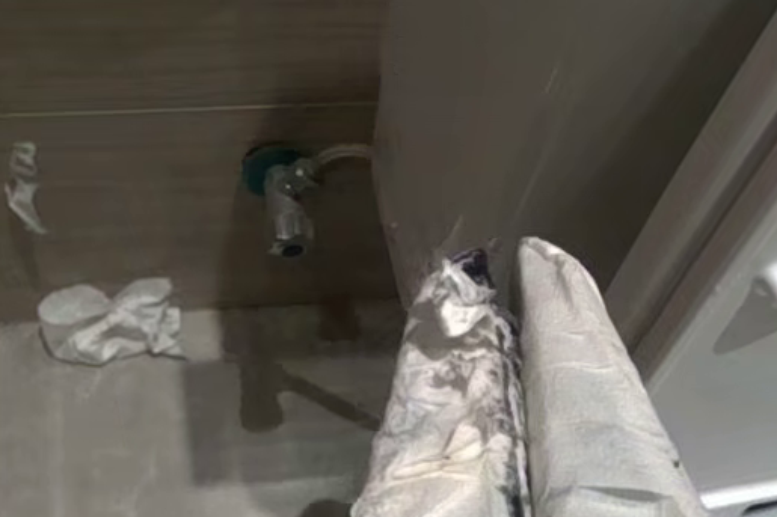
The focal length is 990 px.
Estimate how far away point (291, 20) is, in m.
0.588
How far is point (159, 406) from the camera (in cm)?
82.3
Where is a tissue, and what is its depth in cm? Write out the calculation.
Location: (100, 327)
Edge pixels: (41, 330), (179, 316)
Size in the image = sqrt((179 - 41)**2 + (330 - 316)**2) = 139 px
True size ~ 11.2 cm
Distance from the camera = focal length * true size / size in the image = 990 * 11.2 / 139 = 79.8 cm
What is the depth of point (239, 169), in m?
0.700
